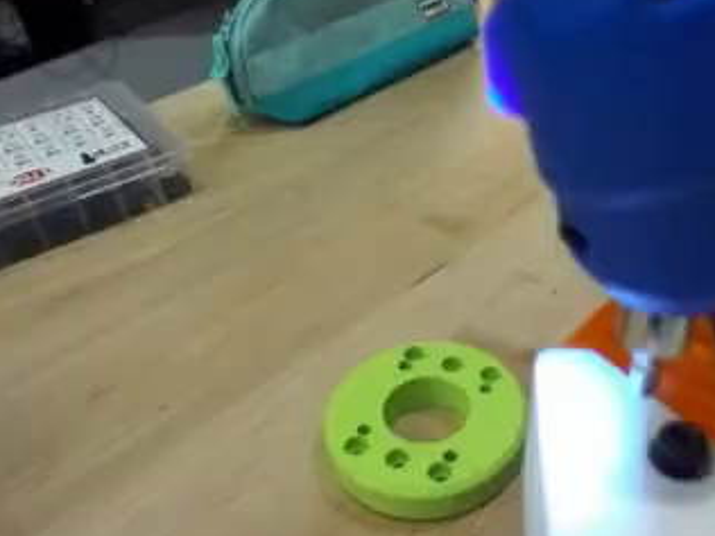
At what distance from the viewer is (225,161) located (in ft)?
1.947

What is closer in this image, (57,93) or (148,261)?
(148,261)

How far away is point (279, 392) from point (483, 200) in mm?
190

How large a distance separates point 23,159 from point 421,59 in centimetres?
30.3

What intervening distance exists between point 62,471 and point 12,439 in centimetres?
3.6

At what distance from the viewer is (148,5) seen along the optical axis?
3101mm

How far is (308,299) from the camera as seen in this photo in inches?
18.28

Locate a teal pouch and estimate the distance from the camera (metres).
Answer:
(345, 10), 0.633 metres

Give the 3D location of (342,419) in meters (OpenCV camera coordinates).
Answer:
(-0.005, 0.066, 0.365)

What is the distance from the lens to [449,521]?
33.9cm

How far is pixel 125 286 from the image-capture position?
0.494 metres

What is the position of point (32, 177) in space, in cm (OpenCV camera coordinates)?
(-19.0, -5.4, 53.1)

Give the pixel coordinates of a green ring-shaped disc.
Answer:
(424,424)

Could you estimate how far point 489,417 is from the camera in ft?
1.162

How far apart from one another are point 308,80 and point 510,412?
13.64 inches

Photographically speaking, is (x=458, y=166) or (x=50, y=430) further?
(x=458, y=166)

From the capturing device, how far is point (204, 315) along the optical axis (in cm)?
46.5

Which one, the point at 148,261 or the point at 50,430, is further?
the point at 148,261

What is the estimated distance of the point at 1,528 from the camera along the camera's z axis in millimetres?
372
